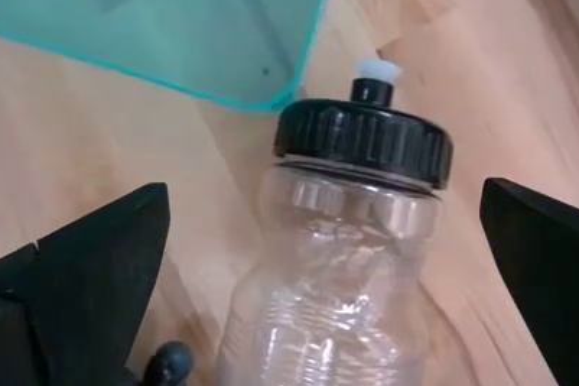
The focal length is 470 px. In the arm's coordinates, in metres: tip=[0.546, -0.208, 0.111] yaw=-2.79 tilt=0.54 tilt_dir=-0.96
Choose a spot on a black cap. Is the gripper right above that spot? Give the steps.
Black cap: pixel (350, 132)
Going straight down, the gripper lands at: (347, 206)
Offset right in the picture ≈ 0.000 m
Offset up in the picture ≈ 0.024 m
Picture right, in the arm's axes = (cos(yaw), sin(yaw)) = (cos(-2.79), sin(-2.79)) = (-0.939, -0.344)
Picture up, in the arm's axes = (-sin(yaw), cos(yaw)) = (0.344, -0.939)
Move = offset right × picture right + offset up × picture up = 0.000 × (-0.939, -0.344) + 0.024 × (0.344, -0.939) = (0.008, -0.023) m
Goal = tip + move = (0.546, -0.208) + (0.008, -0.023) = (0.554, -0.231) m
Distance to move = √(0.008² + (-0.023)²) = 0.024 m
Lined up (within 0.02 m)? 0.024 ≥ 0.02, so no
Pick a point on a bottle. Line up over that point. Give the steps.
Bottle: pixel (325, 331)
Going straight down, the gripper lands at: (347, 206)
Offset right in the picture ≈ -0.008 m
Offset up in the picture ≈ -0.040 m
Picture right, in the arm's axes = (cos(yaw), sin(yaw)) = (cos(-2.79), sin(-2.79)) = (-0.939, -0.344)
Picture up, in the arm's axes = (-sin(yaw), cos(yaw)) = (0.344, -0.939)
Move = offset right × picture right + offset up × picture up = -0.008 × (-0.939, -0.344) + (-0.040) × (0.344, -0.939) = (-0.006, 0.040) m
Goal = tip + move = (0.546, -0.208) + (-0.006, 0.040) = (0.540, -0.168) m
Distance to move = √((-0.006)² + 0.040²) = 0.040 m
Lined up before moving (within 0.02 m)? 0.040 ≥ 0.02, so no
